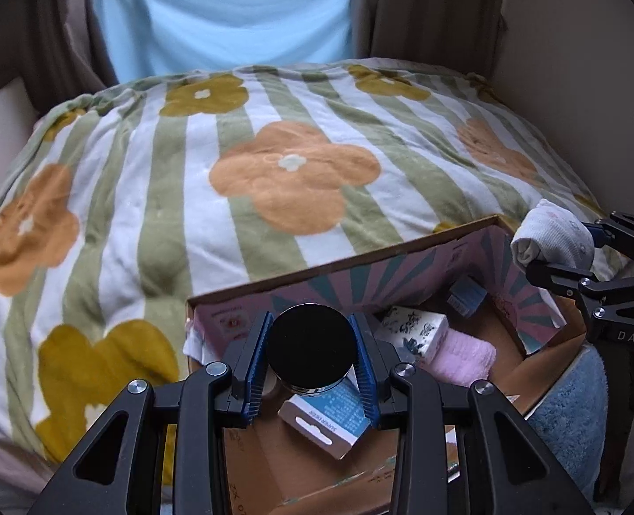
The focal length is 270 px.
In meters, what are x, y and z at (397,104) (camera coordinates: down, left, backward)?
(-0.394, -0.209, -0.598)

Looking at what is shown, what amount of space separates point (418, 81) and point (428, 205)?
0.687 m

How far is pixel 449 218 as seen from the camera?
0.361 m

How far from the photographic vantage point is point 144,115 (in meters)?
0.538

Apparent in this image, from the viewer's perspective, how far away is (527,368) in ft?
0.608

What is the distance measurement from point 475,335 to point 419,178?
25.2 centimetres

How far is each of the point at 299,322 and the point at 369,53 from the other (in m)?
1.212

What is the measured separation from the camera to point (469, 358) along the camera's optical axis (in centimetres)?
21.3

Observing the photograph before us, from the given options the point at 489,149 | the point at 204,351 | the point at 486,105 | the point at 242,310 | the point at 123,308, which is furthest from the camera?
the point at 486,105

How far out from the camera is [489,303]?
0.913 feet

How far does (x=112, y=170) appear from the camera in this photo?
38.9cm

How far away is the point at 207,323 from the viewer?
194mm

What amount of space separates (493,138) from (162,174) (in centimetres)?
81.4

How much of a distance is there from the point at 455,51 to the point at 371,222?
1.196 metres

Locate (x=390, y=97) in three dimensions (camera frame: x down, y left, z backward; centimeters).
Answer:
(-43.5, -20.2, -62.4)

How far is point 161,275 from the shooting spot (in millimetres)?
293

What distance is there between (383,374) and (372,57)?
1154 millimetres

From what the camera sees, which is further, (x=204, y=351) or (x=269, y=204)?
(x=269, y=204)

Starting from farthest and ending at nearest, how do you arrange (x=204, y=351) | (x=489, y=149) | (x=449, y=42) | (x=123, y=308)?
(x=449, y=42)
(x=489, y=149)
(x=123, y=308)
(x=204, y=351)

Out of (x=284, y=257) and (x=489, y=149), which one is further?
(x=489, y=149)

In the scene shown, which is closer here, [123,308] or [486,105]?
[123,308]

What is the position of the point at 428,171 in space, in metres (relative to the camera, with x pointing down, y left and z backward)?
(-0.138, -0.182, -0.398)

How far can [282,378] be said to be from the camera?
0.305 feet
